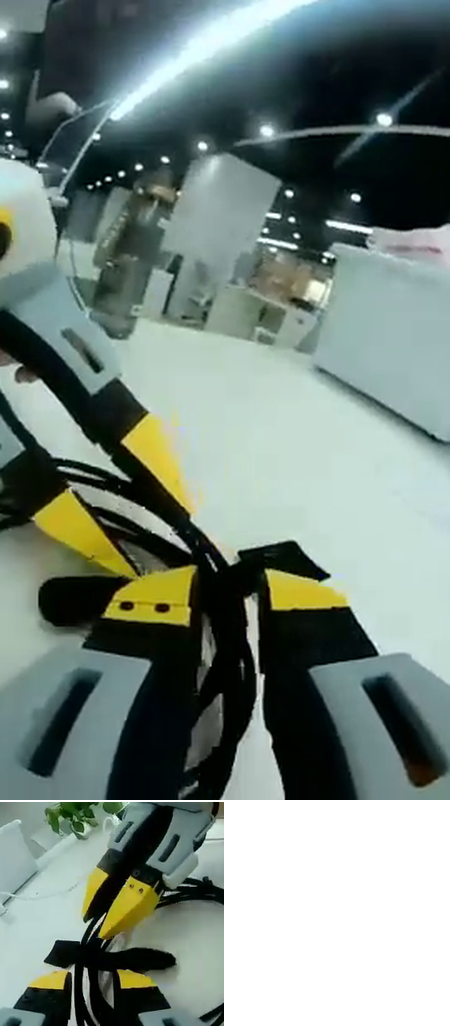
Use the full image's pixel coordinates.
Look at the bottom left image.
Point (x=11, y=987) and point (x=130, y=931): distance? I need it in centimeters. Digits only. 16.3
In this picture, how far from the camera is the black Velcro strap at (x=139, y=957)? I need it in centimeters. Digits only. 12.2
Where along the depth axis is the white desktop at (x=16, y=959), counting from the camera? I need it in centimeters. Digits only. 21.9
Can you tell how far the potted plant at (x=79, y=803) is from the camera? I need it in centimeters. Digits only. 59.2
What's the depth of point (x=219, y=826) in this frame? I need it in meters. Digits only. 0.240
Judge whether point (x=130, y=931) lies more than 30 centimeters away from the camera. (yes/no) No
